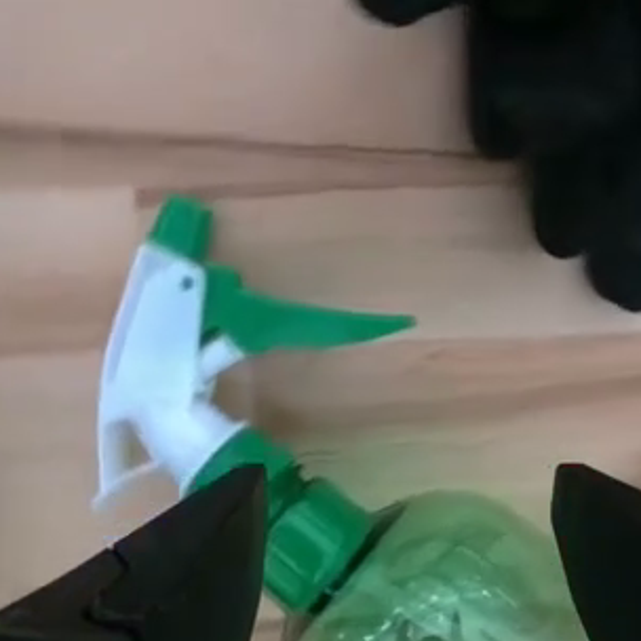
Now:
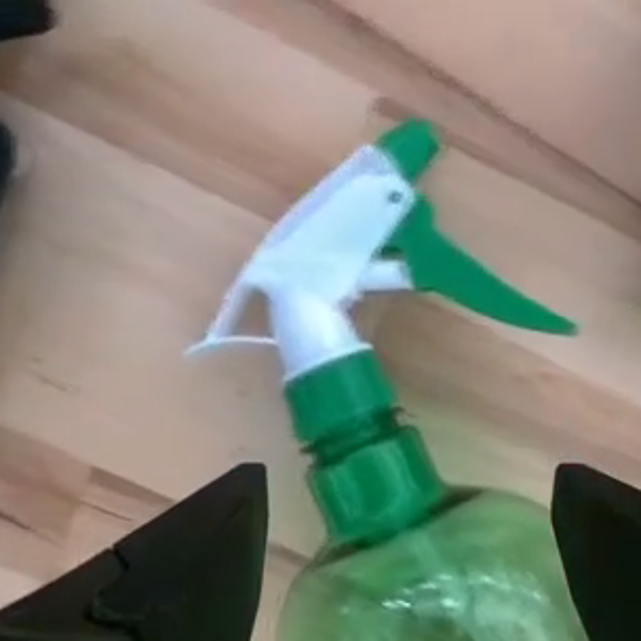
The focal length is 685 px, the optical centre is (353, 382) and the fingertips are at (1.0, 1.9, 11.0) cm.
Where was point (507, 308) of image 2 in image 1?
[344, 332]
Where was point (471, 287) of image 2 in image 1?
[302, 328]
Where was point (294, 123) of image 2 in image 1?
[83, 254]
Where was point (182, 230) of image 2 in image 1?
[38, 400]
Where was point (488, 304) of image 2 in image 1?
[325, 336]
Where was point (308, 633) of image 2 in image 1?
out of view
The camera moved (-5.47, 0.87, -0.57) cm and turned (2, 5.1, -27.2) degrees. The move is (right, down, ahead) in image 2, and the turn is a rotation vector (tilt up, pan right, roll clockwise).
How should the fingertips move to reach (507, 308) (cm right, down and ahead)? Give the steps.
In image 1: (344, 332)
Lens distortion: small
Corrected for the turn = (344, 332) rotated by (-2, -5.1, 27.2) degrees = (304, 342)
Parallax in x = 304 − 507 = -203 px
Pixels from centre = 304 − 353 = -49 px
Depth = (focal length × move right − pixels from centre × move ahead) / parallax = (685 × (-5.47) − (-49) × (-0.57)) / (-203) = (-3746.95 − 27.93) / (-203) = -3774.88 / (-203) = 18.6 cm
Right of the camera = (x − centre x) × depth / focal length = (507 − 353) × 18.6 / 685 = 4.2 cm
Down from the camera = (y − centre y) × depth / focal length = (308 − 382) × 18.6 / 685 = -2.0 cm
From the fingertips = (right, down, depth) − fingertips = (4.2, -2.0, 18.6) − (1.0, 1.9, 11.0) = (3.2, -3.9, 7.6) cm
Between the fingers? no
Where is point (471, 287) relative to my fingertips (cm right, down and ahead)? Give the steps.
In image 1: (302, 328)
Lens distortion: small
Corrected for the turn = (302, 328) rotated by (-2, -5.1, 27.2) degrees = (268, 319)
Parallax in x = 268 − 471 = -203 px
Pixels from centre = 268 − 353 = -85 px
Depth = (focal length × move right − pixels from centre × move ahead) / parallax = (685 × (-5.47) − (-85) × (-0.57)) / (-203) = (-3746.95 − 48.45) / (-203) = -3795.4 / (-203) = 18.7 cm
Right of the camera = (x − centre x) × depth / focal length = (471 − 353) × 18.7 / 685 = 3.2 cm
Down from the camera = (y − centre y) × depth / focal length = (287 − 382) × 18.7 / 685 = -2.6 cm
From the fingertips = (right, down, depth) − fingertips = (3.2, -2.6, 18.7) − (1.0, 1.9, 11.0) = (2.2, -4.5, 7.7) cm
Between the fingers? no
